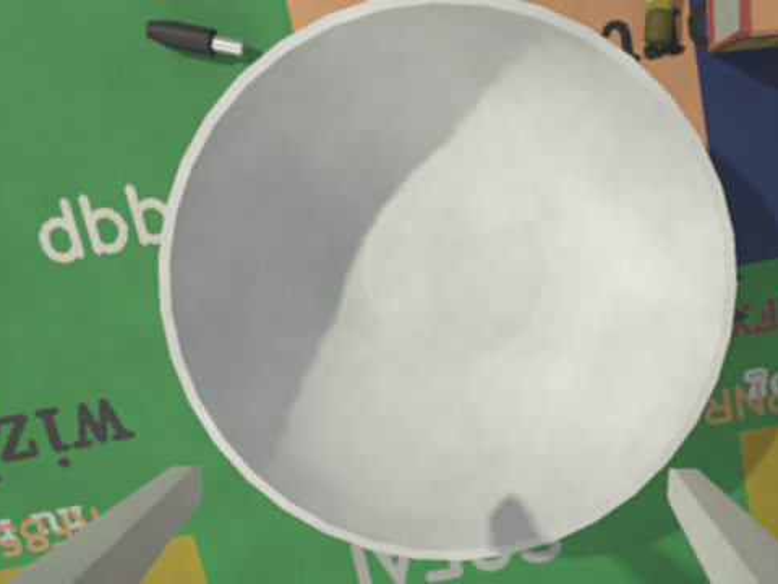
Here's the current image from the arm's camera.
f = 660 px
To line the gripper up with the plug, it should move 0.084 meters left and 0.101 meters up.
The bowl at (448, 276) sits 0.113 meters from the gripper's fingertips.
The distance from the fingertips to the surface at (608, 55) is 0.117 meters.
The sideways correction needed to align the end effector with the surface at (98, 101) is 0.122 meters left.
To line the gripper up with the surface at (710, 44), it needs to move 0.088 meters right.
